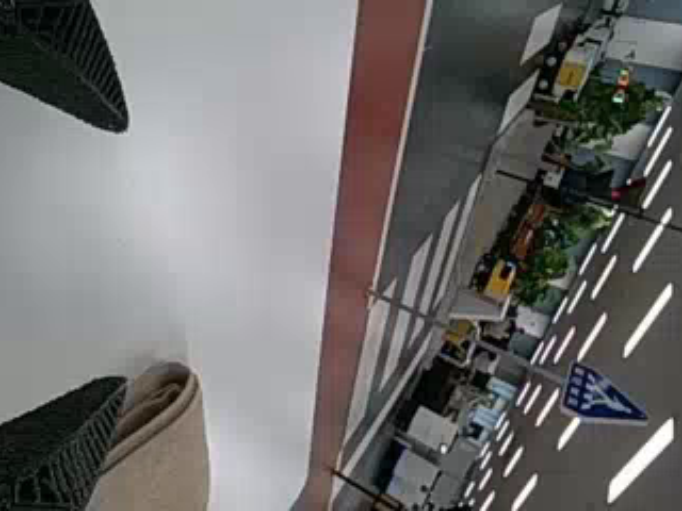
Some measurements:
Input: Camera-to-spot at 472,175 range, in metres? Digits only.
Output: 5.83
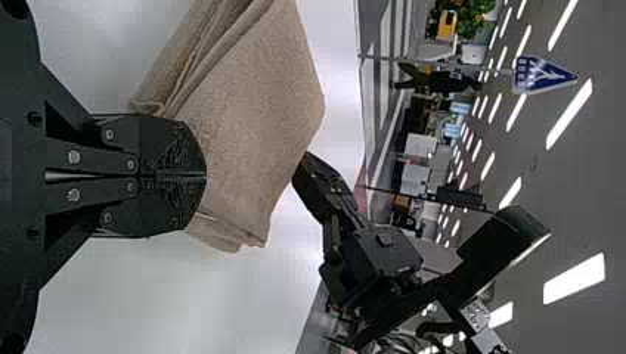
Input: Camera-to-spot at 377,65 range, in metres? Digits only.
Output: 4.48
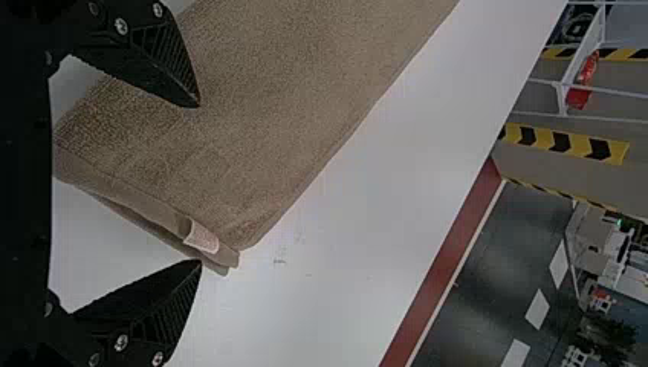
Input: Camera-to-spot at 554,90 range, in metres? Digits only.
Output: 2.11
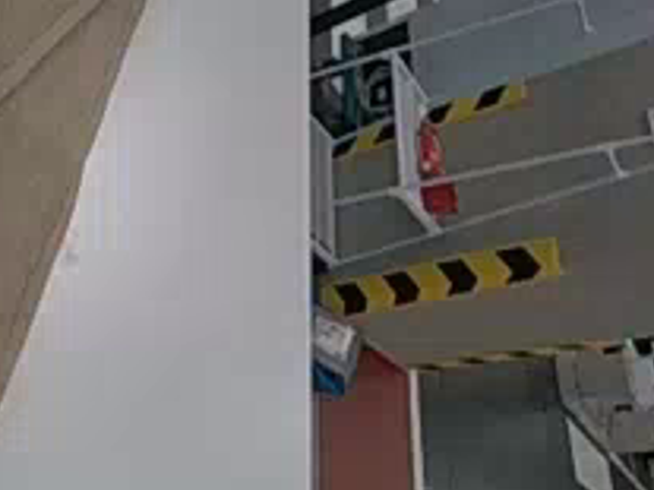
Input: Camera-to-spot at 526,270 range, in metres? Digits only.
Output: 2.29
